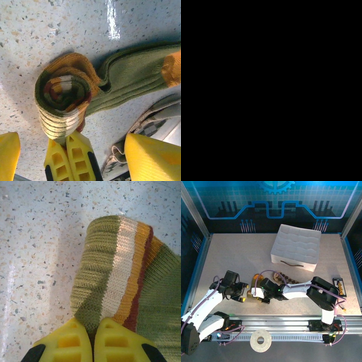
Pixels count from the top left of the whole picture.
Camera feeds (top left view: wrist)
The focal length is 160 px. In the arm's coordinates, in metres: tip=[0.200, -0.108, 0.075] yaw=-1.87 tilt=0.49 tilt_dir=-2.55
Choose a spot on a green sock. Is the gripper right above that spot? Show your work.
Green sock: pixel (73, 89)
Where the gripper would land: (49, 89)
Error right in the image: about 0.019 m
Error up in the image: about -0.005 m
Image right, in the arm's axes = (cos(yaw), sin(yaw)) = (cos(-1.87), sin(-1.87)) = (-0.295, -0.956)
Image up, in the arm's axes = (-sin(yaw), cos(yaw)) = (0.956, -0.295)
Move = error right * image right + error up * image up = 0.019 * (-0.295, -0.956) + (-0.005) * (0.956, -0.295) = (-0.010, -0.017) m
Goal = tip + move = (0.200, -0.108) + (-0.010, -0.017) = (0.190, -0.125) m
Length of the move = sqrt((-0.010)^2 + (-0.017)^2) = 0.01972 m
Lined up (within 0.02 m)? 0.01972 < 0.02, so yes
